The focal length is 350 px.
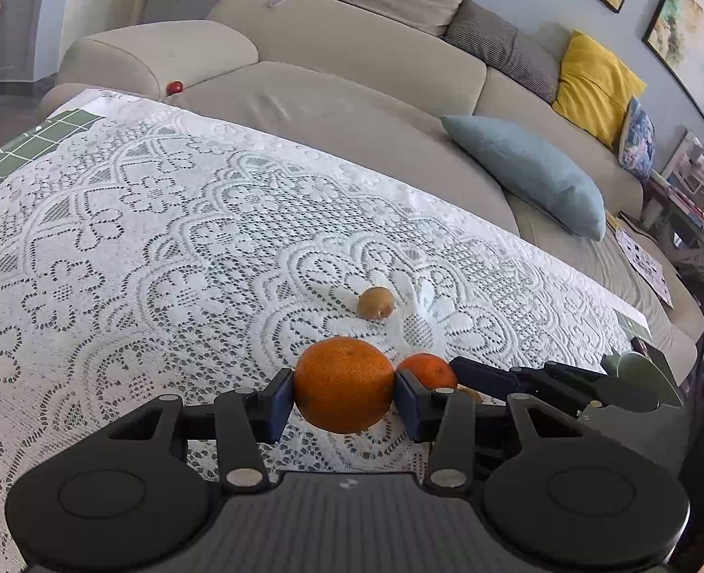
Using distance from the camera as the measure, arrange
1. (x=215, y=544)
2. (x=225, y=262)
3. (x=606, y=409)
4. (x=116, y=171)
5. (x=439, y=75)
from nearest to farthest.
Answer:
(x=215, y=544), (x=606, y=409), (x=225, y=262), (x=116, y=171), (x=439, y=75)

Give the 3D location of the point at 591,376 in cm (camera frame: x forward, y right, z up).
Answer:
(17.2, 14.7, -5.4)

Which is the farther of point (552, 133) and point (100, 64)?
point (552, 133)

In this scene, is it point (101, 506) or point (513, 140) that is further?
point (513, 140)

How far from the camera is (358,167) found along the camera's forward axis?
0.48 meters

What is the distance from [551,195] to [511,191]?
3.95 inches

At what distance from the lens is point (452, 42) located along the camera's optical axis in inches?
38.65

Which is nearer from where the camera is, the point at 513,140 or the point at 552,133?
the point at 513,140

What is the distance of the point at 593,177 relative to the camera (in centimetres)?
113.4

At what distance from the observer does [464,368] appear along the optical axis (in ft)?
0.70

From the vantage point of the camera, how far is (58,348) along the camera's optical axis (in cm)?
15.5

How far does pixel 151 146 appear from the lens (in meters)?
0.34

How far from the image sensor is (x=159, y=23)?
59.1 cm

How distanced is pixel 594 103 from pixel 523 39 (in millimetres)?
377

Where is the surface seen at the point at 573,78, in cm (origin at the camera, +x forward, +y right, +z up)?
(97.7, 87.0, 82.0)

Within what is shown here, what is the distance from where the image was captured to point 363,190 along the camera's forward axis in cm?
42.8

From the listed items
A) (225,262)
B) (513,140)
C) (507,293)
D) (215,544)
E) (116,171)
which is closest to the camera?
(215,544)

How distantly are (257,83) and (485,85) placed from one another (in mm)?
833

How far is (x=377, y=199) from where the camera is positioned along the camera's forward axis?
423 millimetres

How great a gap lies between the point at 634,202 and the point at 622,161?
236mm

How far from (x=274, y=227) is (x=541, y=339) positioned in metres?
0.31

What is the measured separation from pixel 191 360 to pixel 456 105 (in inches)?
45.83

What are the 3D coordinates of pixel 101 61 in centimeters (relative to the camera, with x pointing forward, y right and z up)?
(43.9, -49.2, 45.0)
